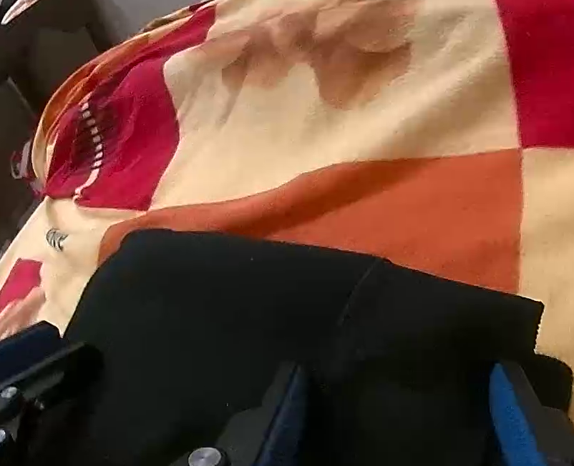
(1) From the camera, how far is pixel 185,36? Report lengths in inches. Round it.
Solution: 16 inches
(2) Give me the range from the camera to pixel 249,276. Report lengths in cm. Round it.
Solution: 16 centimeters
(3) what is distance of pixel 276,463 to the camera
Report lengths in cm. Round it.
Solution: 8 centimeters
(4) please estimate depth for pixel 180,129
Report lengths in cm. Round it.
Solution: 34 centimeters
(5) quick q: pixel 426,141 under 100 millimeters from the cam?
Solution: No
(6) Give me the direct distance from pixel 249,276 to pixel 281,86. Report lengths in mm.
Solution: 156 millimeters
